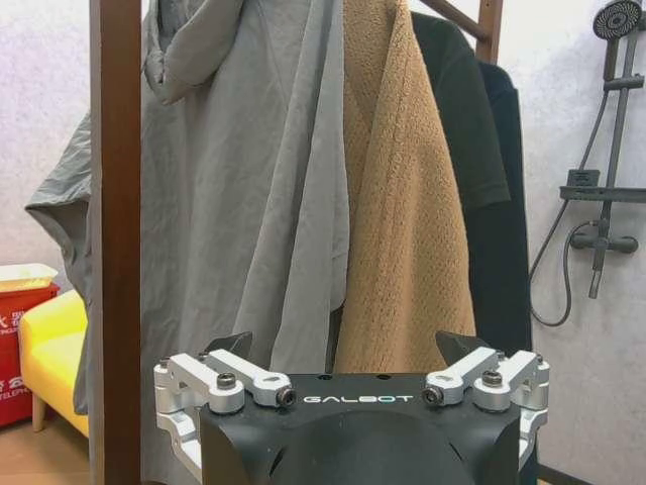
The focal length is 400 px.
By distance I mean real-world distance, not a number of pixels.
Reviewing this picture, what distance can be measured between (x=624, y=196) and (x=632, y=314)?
0.41 meters

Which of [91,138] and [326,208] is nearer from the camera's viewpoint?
[326,208]

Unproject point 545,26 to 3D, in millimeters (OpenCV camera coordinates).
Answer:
(825, -823, 1467)

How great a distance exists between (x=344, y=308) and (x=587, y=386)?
1.52 m

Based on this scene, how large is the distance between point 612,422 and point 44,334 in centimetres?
207.7

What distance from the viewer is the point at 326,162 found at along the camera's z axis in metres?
0.29

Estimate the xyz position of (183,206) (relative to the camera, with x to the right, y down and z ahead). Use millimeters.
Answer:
(-172, -49, 481)

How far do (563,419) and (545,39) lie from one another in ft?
4.69

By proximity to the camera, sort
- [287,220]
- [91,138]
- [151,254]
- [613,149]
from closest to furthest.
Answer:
[287,220] < [91,138] < [151,254] < [613,149]

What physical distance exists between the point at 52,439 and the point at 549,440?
1.83 metres

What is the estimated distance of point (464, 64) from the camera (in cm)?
41.9

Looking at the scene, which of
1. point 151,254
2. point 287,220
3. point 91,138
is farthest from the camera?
point 151,254

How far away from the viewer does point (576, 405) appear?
1.46m

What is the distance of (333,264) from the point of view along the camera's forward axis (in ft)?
1.03

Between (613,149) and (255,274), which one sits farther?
(613,149)

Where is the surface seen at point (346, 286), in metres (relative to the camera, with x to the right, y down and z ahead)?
(0.019, 0.033, 0.335)

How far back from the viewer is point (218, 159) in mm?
358

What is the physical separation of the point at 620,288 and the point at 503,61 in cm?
94.8

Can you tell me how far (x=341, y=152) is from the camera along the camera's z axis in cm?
31.0

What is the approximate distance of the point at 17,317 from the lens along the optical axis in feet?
4.82

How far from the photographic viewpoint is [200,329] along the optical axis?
0.37 metres

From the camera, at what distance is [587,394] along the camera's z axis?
4.714 feet

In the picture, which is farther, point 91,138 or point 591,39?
point 591,39
